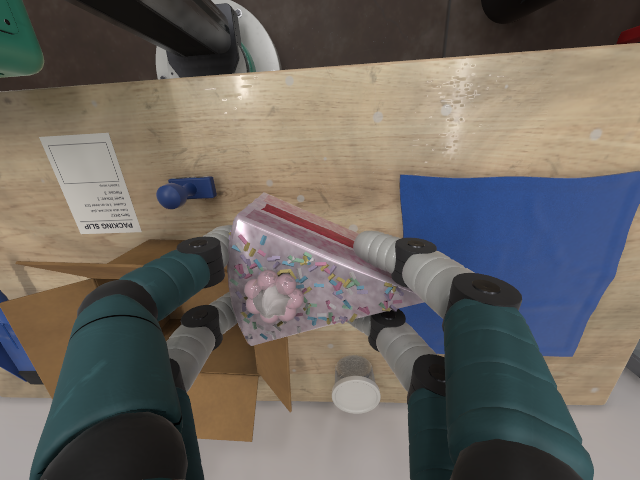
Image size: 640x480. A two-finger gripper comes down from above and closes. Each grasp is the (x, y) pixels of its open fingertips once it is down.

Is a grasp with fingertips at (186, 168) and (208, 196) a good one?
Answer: No

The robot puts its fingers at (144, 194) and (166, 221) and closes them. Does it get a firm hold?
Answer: No

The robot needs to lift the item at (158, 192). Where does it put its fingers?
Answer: [[174, 172], [183, 211]]

